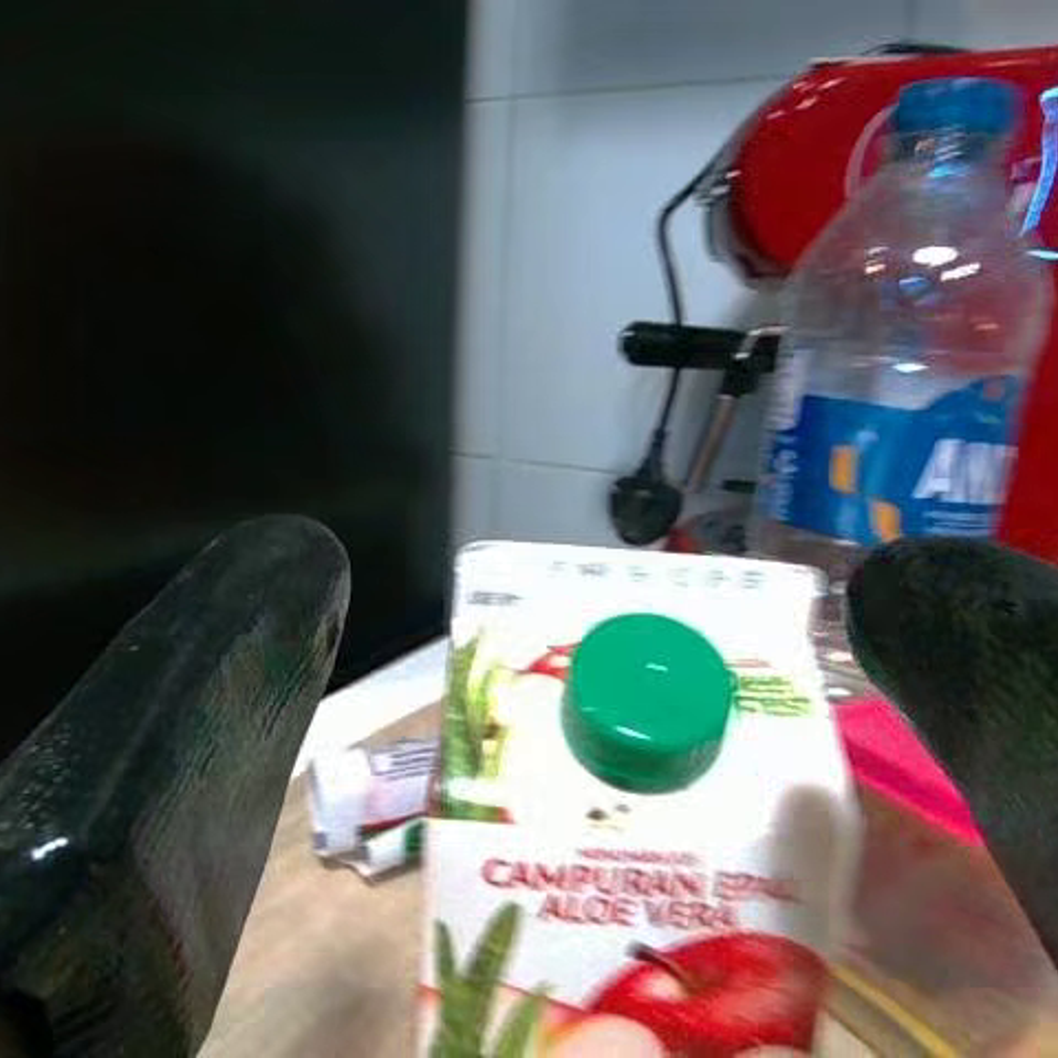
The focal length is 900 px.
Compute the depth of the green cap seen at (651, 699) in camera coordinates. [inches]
5.5 inches

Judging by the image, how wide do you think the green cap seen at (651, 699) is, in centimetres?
2.6 centimetres

